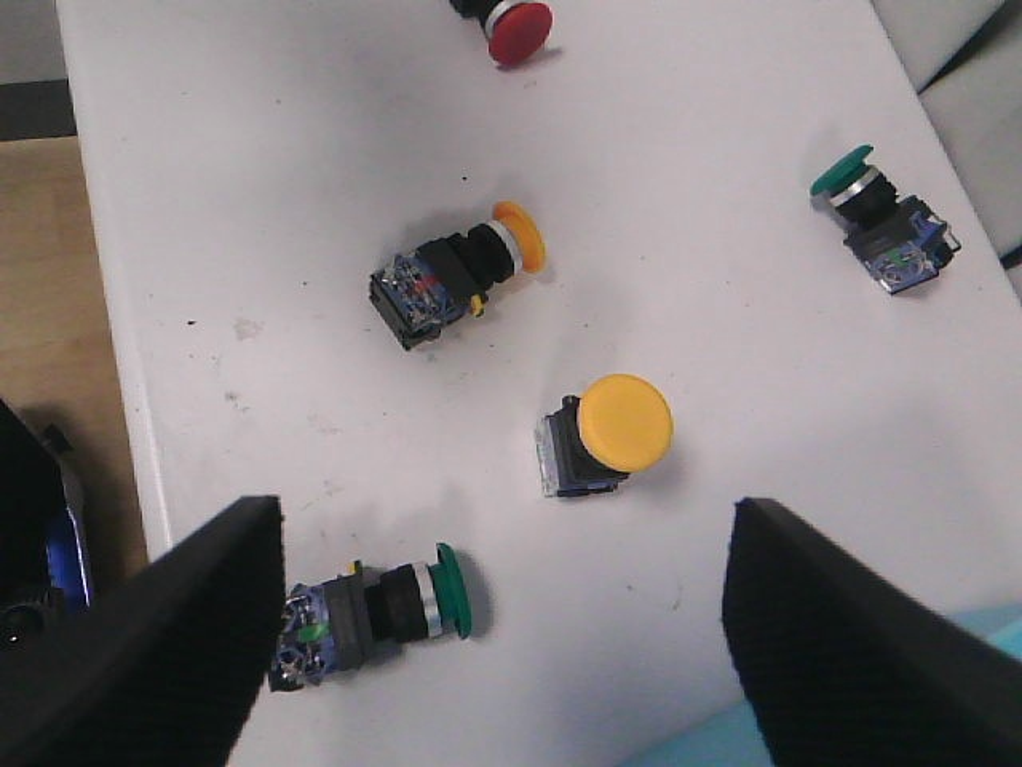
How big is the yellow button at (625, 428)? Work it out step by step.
Physical span ≈ 3.7 cm
Opposite edges: (625, 374), (625, 472)
Span in the image = 472 - 374 = 98 px
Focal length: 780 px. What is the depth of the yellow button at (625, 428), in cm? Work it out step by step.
Distance = focal length · physical span / span in the image = 780 · 3.7 / 98 = 29.4 cm
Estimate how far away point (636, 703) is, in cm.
33.2
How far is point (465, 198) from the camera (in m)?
0.389
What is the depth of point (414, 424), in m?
0.349
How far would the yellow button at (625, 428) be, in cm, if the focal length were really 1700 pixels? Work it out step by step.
Distance = focal length · physical span / span in the image = 1700 · 3.7 / 98 = 64.2 cm
